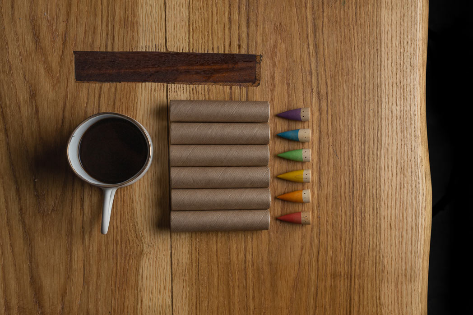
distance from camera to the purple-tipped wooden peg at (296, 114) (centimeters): 49
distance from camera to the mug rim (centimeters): 44
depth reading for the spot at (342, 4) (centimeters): 51
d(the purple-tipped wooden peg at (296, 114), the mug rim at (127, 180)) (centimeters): 19
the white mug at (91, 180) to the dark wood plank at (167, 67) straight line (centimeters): 14
